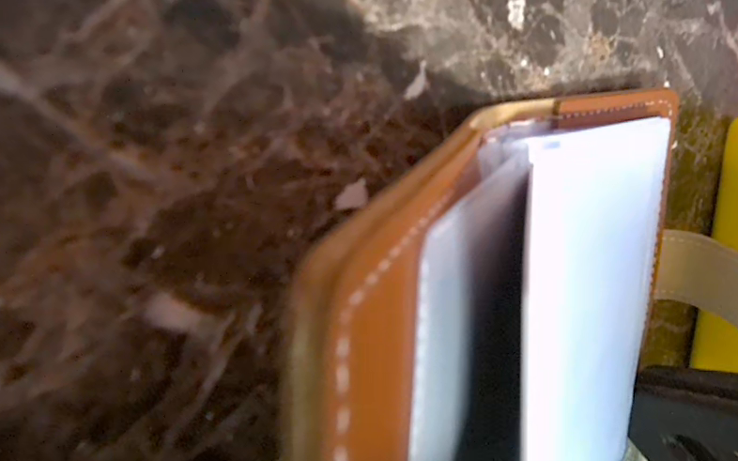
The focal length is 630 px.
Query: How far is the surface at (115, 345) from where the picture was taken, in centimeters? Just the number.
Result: 8.2
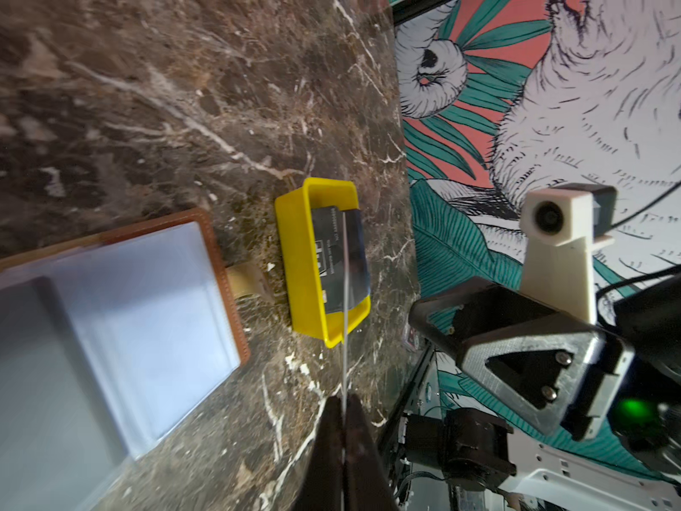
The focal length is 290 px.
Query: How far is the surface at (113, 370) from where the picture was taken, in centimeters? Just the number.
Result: 13.5
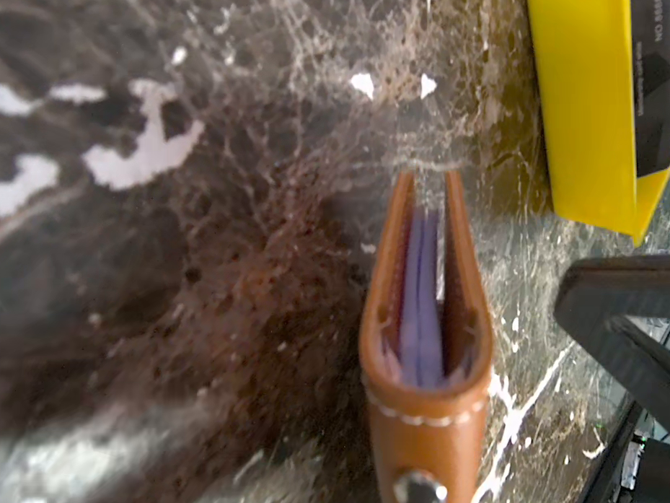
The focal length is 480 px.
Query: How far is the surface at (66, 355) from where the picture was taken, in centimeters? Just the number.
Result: 8.8
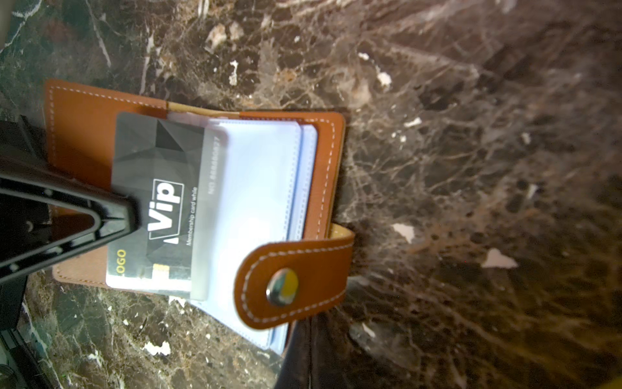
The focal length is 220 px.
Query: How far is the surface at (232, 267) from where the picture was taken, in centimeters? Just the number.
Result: 10.6
